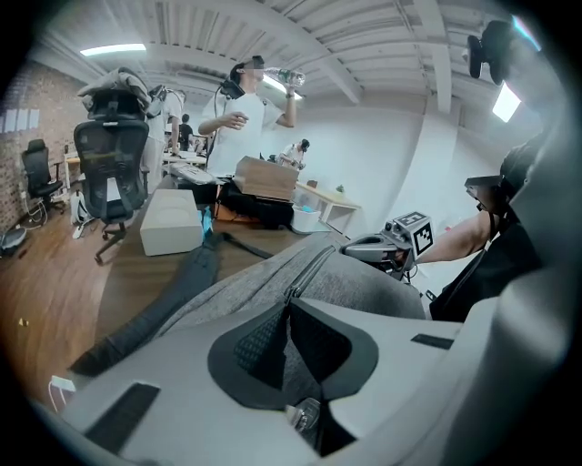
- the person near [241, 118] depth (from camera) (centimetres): 59.2
